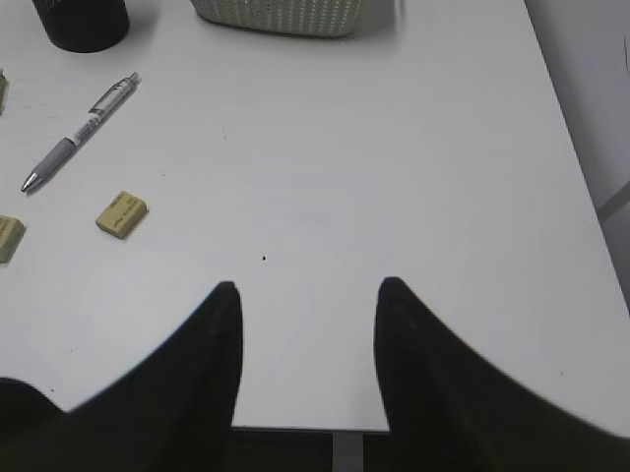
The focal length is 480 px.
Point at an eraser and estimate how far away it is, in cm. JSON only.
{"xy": [121, 215], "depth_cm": 35.1}
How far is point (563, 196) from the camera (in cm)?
41.3
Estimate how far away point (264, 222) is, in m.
0.371
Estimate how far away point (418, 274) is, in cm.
36.1
